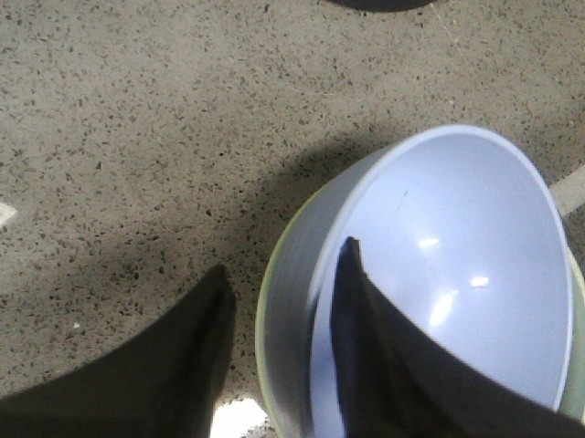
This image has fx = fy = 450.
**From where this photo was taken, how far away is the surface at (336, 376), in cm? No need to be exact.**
12 centimeters

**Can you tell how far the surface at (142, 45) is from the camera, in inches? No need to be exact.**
9 inches

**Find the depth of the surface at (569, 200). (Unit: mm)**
253 millimeters

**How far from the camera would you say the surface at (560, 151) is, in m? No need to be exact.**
0.26 meters

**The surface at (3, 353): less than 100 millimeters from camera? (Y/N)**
N

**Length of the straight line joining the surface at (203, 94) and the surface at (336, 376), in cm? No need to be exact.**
15 centimeters

